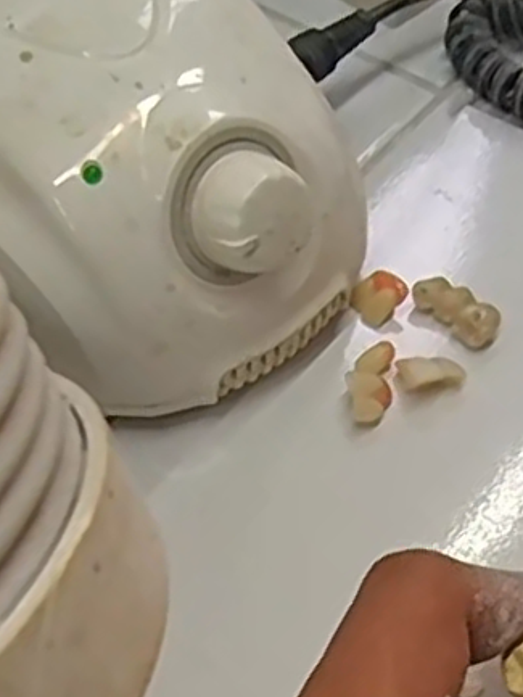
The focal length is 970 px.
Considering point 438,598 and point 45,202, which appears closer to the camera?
point 438,598

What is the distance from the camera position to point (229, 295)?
0.809 feet

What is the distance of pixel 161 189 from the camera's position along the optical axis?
229 millimetres

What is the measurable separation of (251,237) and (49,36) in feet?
0.23

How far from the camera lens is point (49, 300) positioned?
0.24m

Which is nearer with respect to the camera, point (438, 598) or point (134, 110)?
point (438, 598)

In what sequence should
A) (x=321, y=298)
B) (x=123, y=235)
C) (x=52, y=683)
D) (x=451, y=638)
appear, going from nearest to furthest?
1. (x=52, y=683)
2. (x=451, y=638)
3. (x=123, y=235)
4. (x=321, y=298)

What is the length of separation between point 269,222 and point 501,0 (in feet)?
0.55

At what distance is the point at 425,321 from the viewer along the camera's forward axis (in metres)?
0.29

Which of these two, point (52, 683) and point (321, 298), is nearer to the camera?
point (52, 683)

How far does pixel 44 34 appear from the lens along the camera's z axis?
0.780 ft

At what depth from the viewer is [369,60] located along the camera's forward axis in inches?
14.08

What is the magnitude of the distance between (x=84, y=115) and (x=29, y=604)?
0.607ft

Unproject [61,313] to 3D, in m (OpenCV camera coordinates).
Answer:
(-0.050, -0.009, 0.241)

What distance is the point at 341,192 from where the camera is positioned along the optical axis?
26.1 cm

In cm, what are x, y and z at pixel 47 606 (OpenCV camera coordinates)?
(-1.4, 1.7, 6.4)

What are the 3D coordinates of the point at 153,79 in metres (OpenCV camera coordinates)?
(-0.026, -0.065, 0.236)

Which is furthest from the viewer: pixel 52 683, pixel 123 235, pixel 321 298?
pixel 321 298

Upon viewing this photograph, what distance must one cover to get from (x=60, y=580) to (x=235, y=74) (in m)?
0.20

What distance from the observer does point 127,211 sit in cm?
22.9

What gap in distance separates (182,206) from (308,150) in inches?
1.60

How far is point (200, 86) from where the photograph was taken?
23.8 centimetres
